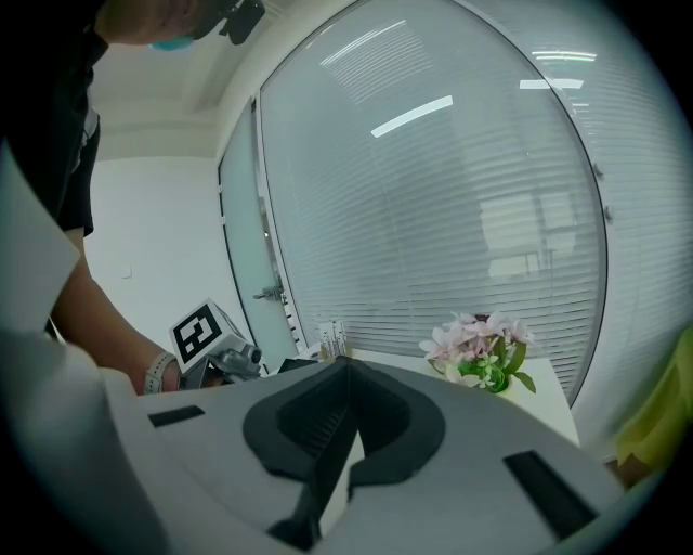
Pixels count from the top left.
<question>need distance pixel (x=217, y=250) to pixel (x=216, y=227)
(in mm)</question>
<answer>239 mm</answer>
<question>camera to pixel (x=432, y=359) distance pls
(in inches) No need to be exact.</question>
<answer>10 in</answer>
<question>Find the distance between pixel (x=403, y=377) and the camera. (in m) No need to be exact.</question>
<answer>0.08 m</answer>
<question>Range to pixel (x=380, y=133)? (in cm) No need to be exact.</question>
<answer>38 cm</answer>
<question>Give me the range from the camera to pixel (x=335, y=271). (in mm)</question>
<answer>593 mm</answer>
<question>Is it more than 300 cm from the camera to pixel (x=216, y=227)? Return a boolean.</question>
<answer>false</answer>
